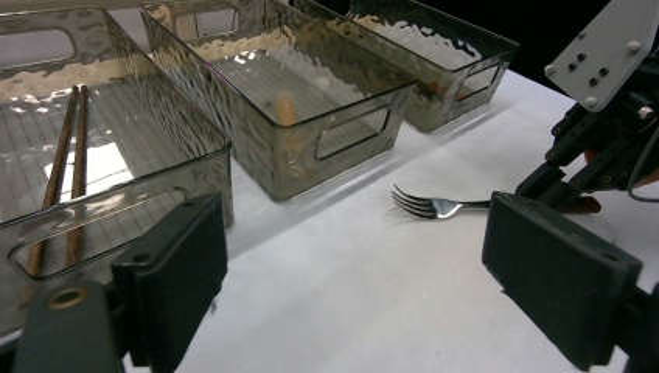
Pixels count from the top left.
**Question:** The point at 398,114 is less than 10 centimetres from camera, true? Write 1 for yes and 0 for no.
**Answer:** 0

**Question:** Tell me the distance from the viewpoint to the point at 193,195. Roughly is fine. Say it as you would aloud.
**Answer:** twenty-one centimetres

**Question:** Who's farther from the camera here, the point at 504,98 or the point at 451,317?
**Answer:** the point at 504,98

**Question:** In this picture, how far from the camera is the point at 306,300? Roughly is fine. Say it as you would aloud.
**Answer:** twenty-two centimetres

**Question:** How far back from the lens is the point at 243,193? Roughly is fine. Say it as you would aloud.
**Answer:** twenty-eight centimetres

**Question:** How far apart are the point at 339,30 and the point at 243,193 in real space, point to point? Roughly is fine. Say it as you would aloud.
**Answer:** twenty-five centimetres

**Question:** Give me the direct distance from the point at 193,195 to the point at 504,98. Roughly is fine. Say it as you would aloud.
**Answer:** forty-four centimetres

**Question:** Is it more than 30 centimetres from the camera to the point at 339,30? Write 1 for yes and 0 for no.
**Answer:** 1

